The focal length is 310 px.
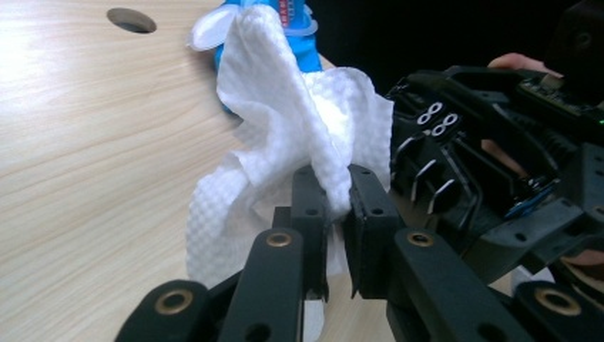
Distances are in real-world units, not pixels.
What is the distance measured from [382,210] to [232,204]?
0.163ft

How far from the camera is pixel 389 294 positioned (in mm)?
75

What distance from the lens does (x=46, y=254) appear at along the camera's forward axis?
0.564 ft

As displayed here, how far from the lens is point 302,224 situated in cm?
7.6

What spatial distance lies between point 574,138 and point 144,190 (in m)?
0.258

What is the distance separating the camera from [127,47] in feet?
1.026

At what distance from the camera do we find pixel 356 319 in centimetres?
23.1

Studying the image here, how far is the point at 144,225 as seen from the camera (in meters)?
0.206

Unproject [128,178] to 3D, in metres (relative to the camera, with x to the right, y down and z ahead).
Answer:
(-0.125, 0.005, 0.223)

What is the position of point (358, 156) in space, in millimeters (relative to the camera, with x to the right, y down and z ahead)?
(20, -6, 112)

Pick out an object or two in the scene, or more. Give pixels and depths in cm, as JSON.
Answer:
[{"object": "blue wipes pack", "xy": [299, 27], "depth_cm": 32.1}, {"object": "white textured wipe", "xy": [285, 121], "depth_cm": 10.2}]

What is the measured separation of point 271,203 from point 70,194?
0.162 m

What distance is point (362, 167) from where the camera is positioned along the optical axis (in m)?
0.103

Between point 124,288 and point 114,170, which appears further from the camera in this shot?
point 114,170

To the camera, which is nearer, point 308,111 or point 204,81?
point 308,111

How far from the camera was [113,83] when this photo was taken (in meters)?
0.274

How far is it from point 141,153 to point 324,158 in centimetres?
20.0

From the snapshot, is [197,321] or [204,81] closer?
[197,321]
